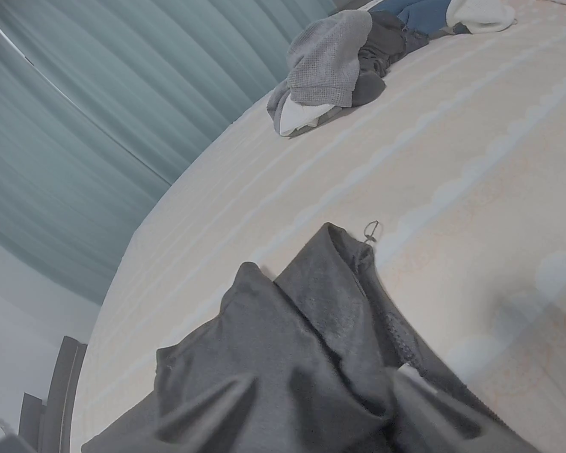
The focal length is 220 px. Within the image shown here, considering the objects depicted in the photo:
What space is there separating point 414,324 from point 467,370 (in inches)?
1.26

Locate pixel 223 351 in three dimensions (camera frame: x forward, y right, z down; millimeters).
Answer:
(153, -48, 94)

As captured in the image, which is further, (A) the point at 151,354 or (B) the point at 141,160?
(B) the point at 141,160

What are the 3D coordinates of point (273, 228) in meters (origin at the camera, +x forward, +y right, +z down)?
(0.215, -0.009, 0.002)

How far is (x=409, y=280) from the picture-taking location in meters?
0.101

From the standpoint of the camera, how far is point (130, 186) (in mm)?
1468

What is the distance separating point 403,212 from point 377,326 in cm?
7.4

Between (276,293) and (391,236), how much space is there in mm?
87

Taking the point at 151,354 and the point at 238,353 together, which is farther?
the point at 151,354

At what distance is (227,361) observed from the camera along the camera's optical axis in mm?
145

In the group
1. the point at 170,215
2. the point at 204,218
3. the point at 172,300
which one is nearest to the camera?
the point at 172,300

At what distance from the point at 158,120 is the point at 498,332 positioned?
168.3 centimetres

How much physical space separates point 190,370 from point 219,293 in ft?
0.253

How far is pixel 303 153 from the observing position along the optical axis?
277 millimetres

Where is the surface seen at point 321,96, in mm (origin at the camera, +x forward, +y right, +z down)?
(265, 44, -167)

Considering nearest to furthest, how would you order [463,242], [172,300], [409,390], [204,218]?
[409,390] → [463,242] → [172,300] → [204,218]

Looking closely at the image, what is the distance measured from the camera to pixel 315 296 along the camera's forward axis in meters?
0.116

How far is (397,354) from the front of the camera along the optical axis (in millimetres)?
85

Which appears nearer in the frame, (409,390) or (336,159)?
(409,390)

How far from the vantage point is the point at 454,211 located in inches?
4.15

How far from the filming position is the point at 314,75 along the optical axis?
0.842 ft

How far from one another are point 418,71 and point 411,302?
1.042ft

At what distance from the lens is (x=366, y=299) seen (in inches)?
3.93
